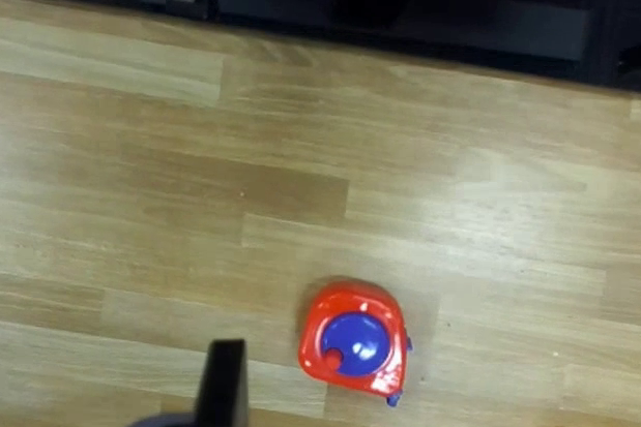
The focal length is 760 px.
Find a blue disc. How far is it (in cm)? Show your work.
Position in the image: (353, 331)
Edges: (321, 344), (389, 344)
Size in the image = 389 - 321 = 68 px
True size ~ 3.5 cm
Depth = focal length * true size / size in the image = 760 * 3.5 / 68 = 39.1 cm
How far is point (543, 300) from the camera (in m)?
0.413
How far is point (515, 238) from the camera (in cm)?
40.8
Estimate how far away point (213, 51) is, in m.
0.392
